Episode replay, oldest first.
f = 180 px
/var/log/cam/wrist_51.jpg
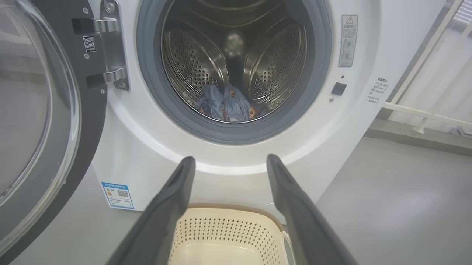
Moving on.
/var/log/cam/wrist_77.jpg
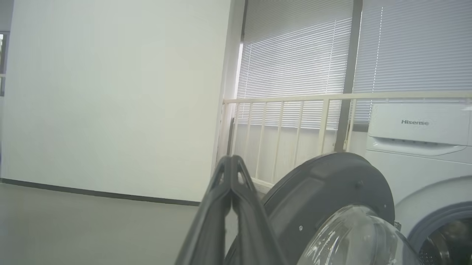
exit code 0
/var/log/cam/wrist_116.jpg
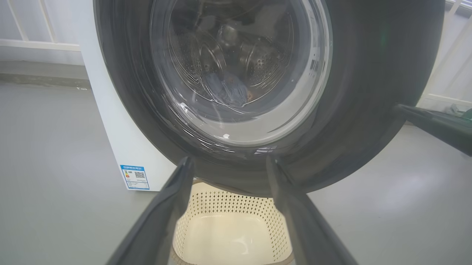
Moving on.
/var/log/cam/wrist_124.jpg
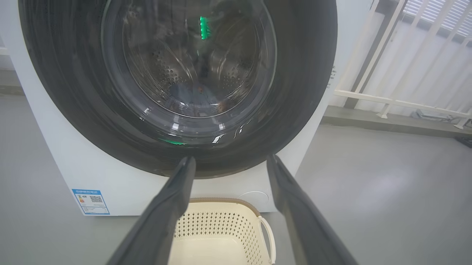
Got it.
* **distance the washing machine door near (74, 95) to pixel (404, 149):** 1617 millimetres
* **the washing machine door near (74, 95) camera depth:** 265 millimetres
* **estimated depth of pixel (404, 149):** 1127 millimetres
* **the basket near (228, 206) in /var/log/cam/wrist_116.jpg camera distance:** 532 millimetres
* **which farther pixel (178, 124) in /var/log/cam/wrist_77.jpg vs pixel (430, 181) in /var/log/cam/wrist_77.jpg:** pixel (178, 124) in /var/log/cam/wrist_77.jpg
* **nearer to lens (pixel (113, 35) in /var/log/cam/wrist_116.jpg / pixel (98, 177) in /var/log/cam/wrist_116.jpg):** pixel (113, 35) in /var/log/cam/wrist_116.jpg
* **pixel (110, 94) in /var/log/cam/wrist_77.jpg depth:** 1199 millimetres
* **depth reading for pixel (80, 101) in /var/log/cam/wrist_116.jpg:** 904 millimetres
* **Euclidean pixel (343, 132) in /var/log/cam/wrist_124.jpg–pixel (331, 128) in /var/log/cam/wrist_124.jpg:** 75 millimetres
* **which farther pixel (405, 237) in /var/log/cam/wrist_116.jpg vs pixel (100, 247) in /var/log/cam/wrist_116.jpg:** pixel (405, 237) in /var/log/cam/wrist_116.jpg
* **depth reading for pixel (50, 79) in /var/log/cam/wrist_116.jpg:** 900 millimetres
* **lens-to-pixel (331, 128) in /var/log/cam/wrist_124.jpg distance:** 1238 millimetres
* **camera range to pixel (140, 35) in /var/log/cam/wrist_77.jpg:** 1209 millimetres
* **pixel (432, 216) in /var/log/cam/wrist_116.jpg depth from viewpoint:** 607 millimetres
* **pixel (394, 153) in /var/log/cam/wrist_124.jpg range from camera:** 1056 millimetres
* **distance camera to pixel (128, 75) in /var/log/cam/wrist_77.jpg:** 1215 millimetres
